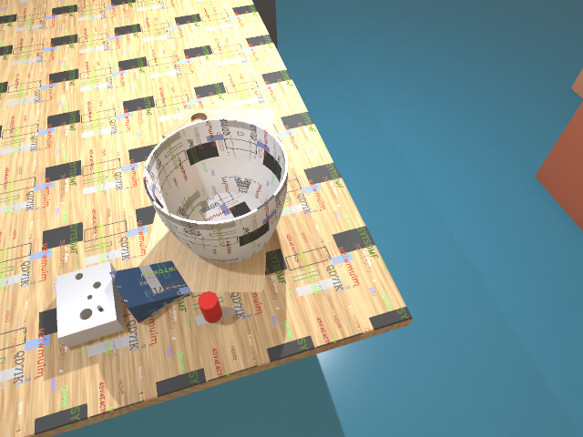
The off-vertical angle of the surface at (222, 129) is 2°.
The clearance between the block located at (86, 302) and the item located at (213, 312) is 121mm.
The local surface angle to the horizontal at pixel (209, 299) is 0°.
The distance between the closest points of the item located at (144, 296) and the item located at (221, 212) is 36mm.
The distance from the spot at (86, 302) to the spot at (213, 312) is 194mm.
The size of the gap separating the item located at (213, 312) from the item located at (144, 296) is 41mm.
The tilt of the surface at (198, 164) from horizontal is 79°.
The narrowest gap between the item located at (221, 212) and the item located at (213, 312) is 60mm.
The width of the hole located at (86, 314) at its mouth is 18mm.
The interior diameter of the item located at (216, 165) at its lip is 210mm.
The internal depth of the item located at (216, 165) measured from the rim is 153mm.
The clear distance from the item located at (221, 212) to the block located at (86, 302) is 108mm.
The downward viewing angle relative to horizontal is 53°.
